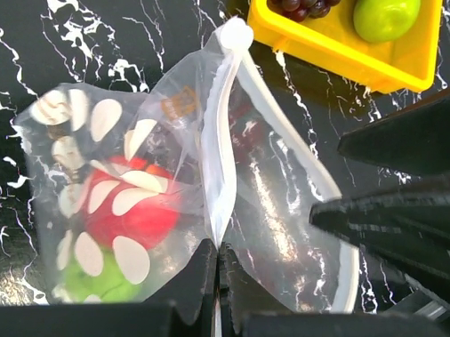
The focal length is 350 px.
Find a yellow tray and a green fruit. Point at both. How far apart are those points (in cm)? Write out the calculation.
Yellow tray: at (327, 43), depth ≈ 37.0 cm
Green fruit: at (385, 13), depth ≈ 41.1 cm
Gap in the image plane ≈ 9.9 cm
Depth gap = 41.1 - 37.0 = 4.1 cm
Total distance = √(gap in the image plane² + depth gap²) = √(9.9² + 4.1²) = 10.7 cm
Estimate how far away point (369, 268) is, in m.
0.455
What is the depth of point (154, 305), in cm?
3.5
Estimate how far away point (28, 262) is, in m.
0.317
